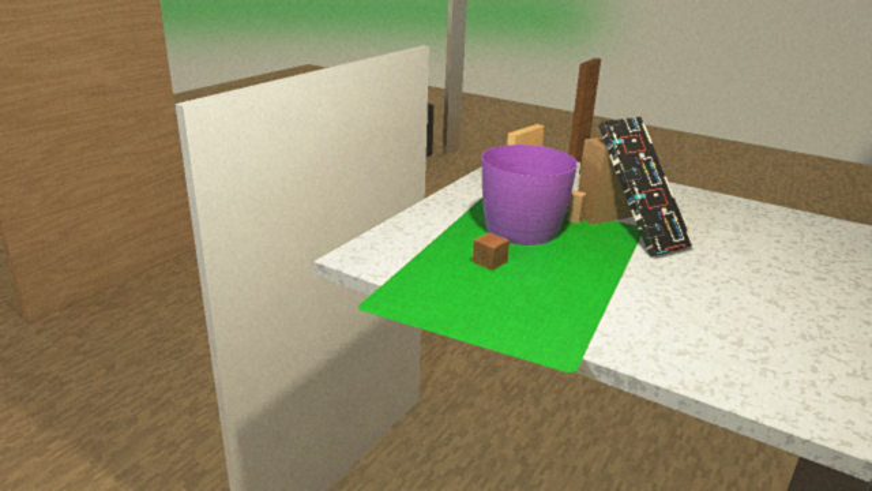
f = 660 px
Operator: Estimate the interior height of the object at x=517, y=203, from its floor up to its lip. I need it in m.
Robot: 0.135
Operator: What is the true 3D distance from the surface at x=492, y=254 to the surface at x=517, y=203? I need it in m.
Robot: 0.111
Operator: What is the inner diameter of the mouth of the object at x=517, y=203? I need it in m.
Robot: 0.166
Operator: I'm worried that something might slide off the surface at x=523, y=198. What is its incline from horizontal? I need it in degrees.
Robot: 85
